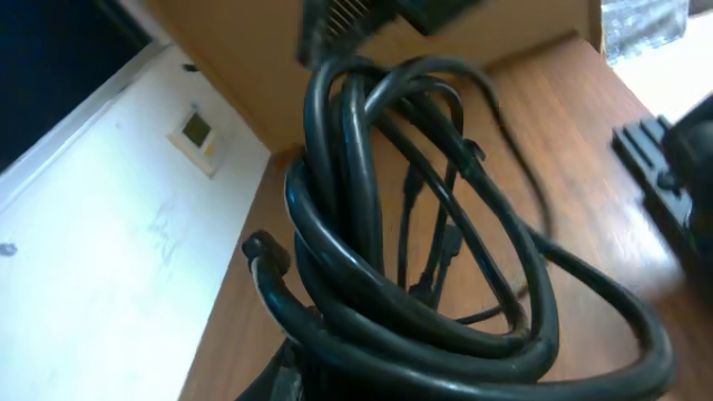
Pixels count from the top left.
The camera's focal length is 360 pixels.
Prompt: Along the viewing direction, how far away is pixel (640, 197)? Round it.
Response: 45 centimetres

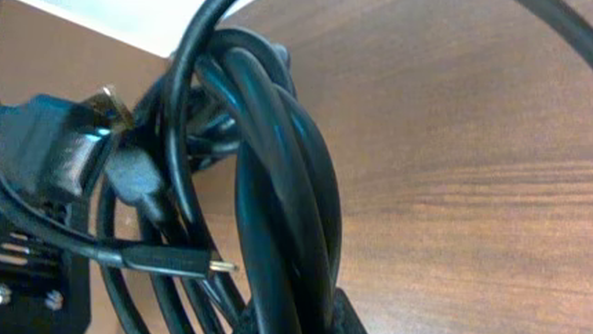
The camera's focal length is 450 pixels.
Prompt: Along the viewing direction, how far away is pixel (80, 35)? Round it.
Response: 102 centimetres

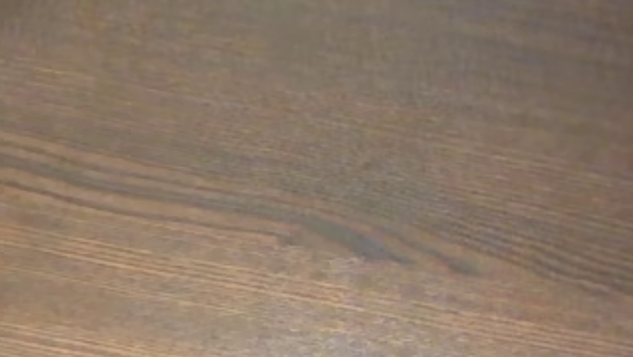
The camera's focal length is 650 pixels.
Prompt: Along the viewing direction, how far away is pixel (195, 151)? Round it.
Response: 34 centimetres

